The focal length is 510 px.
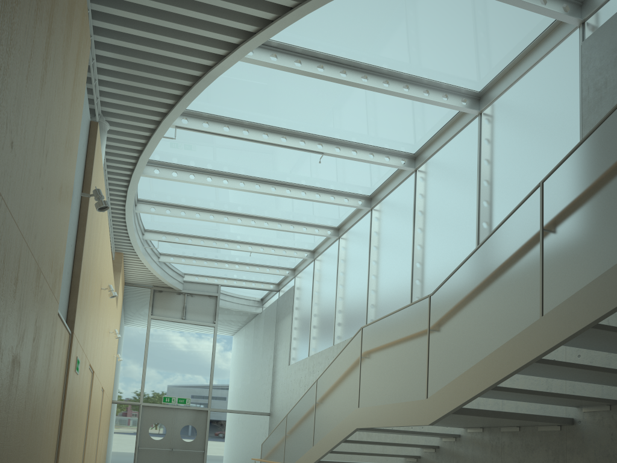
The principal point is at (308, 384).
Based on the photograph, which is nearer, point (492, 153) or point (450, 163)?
point (492, 153)

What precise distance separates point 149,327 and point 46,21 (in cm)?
1325

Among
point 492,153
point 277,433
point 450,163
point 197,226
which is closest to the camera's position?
point 492,153

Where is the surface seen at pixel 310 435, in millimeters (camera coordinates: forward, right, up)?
(7786, 23, -772)

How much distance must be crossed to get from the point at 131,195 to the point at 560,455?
7.94 m

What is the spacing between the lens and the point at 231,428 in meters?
15.8

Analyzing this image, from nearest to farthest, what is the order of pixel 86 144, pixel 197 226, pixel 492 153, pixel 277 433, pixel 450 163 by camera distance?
pixel 86 144
pixel 492 153
pixel 450 163
pixel 277 433
pixel 197 226

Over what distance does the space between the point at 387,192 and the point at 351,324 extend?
8.73ft

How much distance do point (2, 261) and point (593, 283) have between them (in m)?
3.16

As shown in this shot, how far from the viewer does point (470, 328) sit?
4.26 metres

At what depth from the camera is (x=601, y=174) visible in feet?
10.3

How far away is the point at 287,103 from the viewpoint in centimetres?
724

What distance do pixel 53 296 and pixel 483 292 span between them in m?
3.20

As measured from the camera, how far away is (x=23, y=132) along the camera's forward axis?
2.25 metres

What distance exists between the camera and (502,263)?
3.96 metres

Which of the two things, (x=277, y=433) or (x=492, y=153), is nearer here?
(x=492, y=153)

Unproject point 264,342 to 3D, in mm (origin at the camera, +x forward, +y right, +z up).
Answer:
(16415, -1420, 1349)

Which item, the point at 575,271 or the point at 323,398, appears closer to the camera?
the point at 575,271

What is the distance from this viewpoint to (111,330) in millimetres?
10584

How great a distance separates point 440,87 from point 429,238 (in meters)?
2.07

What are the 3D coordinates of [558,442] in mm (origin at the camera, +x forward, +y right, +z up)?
(5216, 2551, -591)

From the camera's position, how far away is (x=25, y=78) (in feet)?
7.21

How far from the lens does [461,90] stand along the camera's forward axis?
695cm
